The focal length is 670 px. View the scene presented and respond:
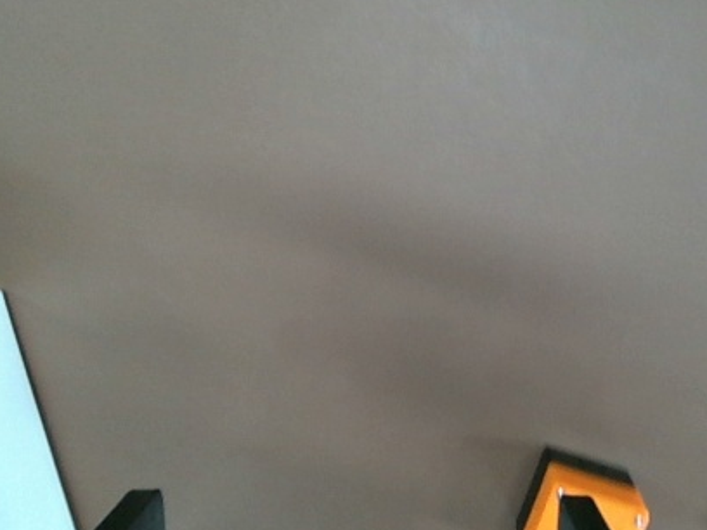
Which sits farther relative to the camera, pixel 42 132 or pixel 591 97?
pixel 42 132

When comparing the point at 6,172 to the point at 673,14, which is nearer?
the point at 673,14

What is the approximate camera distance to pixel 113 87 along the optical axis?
0.520 m

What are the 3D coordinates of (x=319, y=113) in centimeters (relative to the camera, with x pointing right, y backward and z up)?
(-2.4, -49.7, 11.1)

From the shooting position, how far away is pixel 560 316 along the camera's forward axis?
49.7cm

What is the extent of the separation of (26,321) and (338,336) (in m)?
0.262

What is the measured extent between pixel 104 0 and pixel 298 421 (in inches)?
13.91

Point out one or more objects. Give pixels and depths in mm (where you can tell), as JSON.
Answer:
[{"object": "orange cube", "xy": [546, 527]}, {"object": "brown table", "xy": [408, 108], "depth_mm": 485}]

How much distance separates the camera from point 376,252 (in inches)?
20.12

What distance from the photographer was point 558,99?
18.30 inches

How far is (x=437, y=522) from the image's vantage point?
1.802 feet

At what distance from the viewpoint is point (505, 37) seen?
46.3cm

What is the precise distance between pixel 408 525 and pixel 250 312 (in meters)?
0.220

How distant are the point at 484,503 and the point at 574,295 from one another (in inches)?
7.39

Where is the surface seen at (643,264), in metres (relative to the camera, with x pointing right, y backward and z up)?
(0.214, -0.478, 0.001)

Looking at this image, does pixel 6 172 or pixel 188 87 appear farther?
pixel 6 172

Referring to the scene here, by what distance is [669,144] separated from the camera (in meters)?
0.457

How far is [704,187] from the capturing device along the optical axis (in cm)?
45.9
